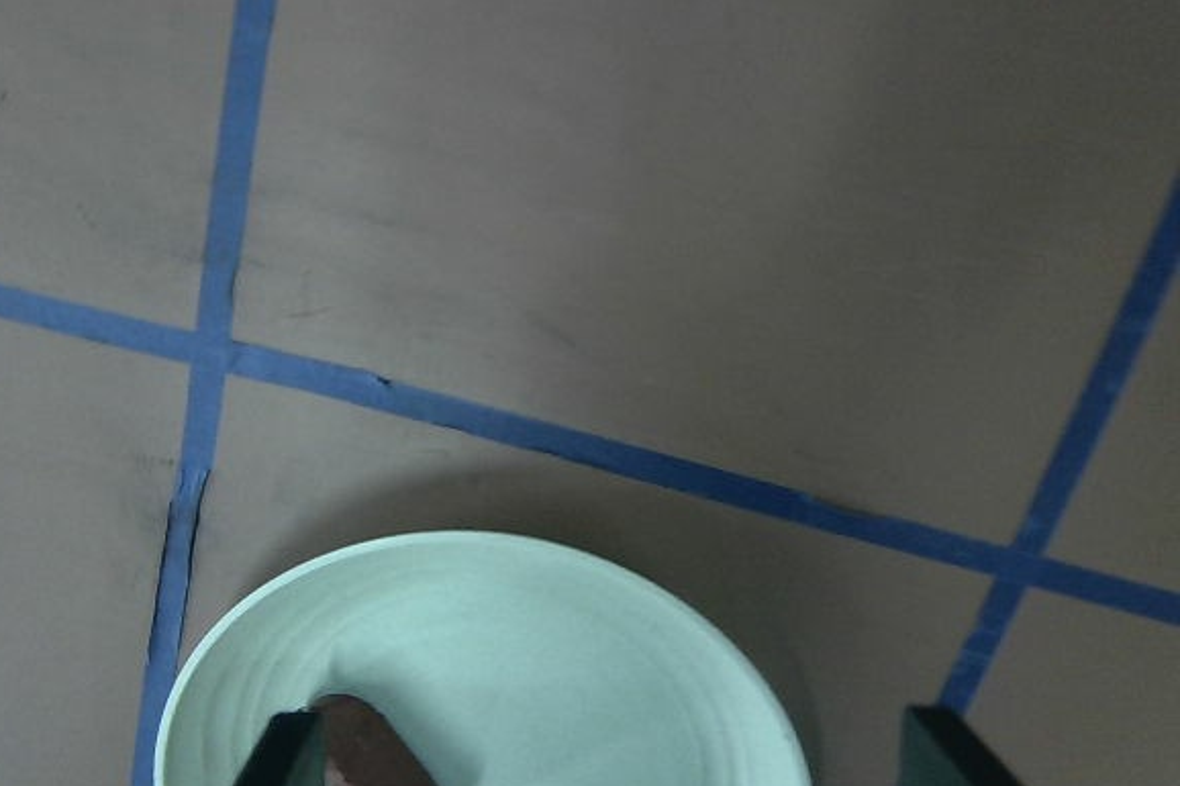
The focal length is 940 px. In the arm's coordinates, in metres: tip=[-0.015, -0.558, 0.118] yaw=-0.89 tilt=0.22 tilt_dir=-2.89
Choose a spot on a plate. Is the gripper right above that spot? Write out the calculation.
Plate: pixel (597, 733)
Spot straight below the gripper: (611, 467)
Gap right in the picture ≈ -0.003 m
Gap up in the picture ≈ -0.090 m
Picture right, in the arm's axes = (cos(yaw), sin(yaw)) = (cos(-0.89), sin(-0.89)) = (0.629, -0.777)
Picture up, in the arm's axes = (-sin(yaw), cos(yaw)) = (0.777, 0.629)
Move = gap right × picture right + gap up × picture up = -0.003 × (0.629, -0.777) + (-0.090) × (0.777, 0.629) = (-0.072, -0.054) m
Target = tip + move = (-0.015, -0.558) + (-0.072, -0.054) = (-0.087, -0.612) m
Length of the move = √((-0.072)² + (-0.054)²) = 0.090 m
Lined up (within 0.02 m)? 0.090 ≥ 0.02, so no
